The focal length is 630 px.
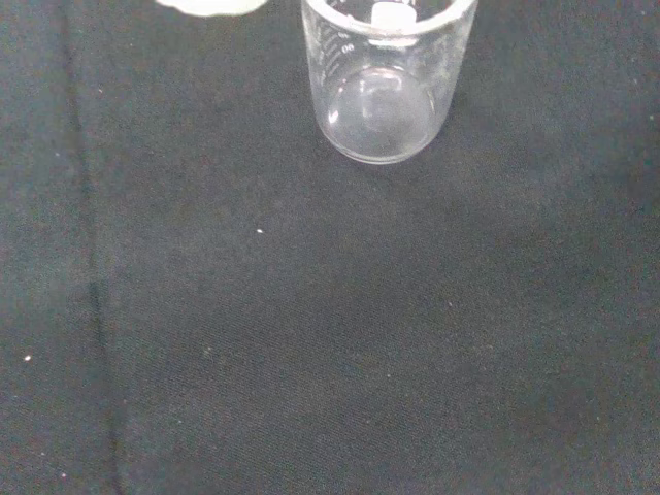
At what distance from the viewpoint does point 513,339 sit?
0.212 m

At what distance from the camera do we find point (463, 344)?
0.212 metres

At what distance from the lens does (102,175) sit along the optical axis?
0.238m

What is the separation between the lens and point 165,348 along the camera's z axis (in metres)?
0.214

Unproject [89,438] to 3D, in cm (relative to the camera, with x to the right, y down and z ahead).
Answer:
(-7.8, 6.1, 20.4)

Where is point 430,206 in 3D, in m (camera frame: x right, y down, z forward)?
(0.036, -0.015, 0.230)

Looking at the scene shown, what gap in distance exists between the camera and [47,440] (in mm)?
204

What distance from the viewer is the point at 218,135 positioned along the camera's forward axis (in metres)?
0.243

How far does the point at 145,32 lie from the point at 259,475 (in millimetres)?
180

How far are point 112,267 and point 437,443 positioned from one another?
0.415 feet

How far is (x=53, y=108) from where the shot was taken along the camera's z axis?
0.249 meters

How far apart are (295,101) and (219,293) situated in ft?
0.271

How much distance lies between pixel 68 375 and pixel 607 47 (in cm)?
23.6

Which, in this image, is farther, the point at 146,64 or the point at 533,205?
the point at 146,64

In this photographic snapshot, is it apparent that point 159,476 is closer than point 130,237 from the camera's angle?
Yes

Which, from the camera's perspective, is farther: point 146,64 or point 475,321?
point 146,64

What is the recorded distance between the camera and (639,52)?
0.252m

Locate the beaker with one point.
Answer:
(385, 77)
